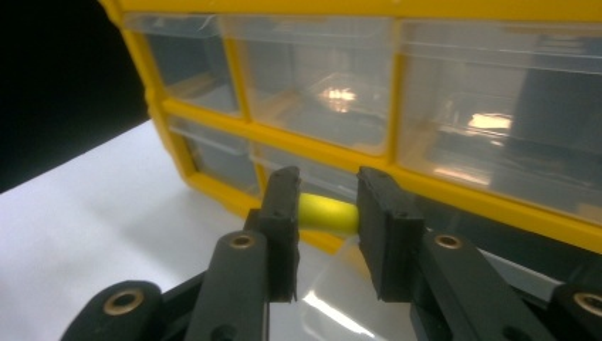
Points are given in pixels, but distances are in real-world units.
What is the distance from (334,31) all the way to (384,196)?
4.20 inches

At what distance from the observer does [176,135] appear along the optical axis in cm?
33.7

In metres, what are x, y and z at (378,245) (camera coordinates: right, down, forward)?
(0.020, 0.019, 0.078)

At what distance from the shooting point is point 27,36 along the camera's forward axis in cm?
39.9

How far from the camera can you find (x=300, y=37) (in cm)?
16.6

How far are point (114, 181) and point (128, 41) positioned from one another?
0.209 meters

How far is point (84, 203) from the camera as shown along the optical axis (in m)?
0.382

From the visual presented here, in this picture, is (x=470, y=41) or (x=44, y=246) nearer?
(x=470, y=41)

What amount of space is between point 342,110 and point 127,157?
0.390m

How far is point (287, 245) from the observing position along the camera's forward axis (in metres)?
0.073

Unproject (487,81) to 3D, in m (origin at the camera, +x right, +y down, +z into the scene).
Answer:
(0.081, -0.038, 0.133)

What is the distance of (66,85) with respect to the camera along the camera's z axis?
0.445m

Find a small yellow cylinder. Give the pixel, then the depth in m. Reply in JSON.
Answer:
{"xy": [327, 213], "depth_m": 0.089}

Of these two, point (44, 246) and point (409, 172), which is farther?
point (44, 246)

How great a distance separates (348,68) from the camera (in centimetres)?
17.6

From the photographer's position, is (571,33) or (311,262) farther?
(311,262)

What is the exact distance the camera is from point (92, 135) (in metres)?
0.493

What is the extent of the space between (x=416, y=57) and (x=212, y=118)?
0.600ft
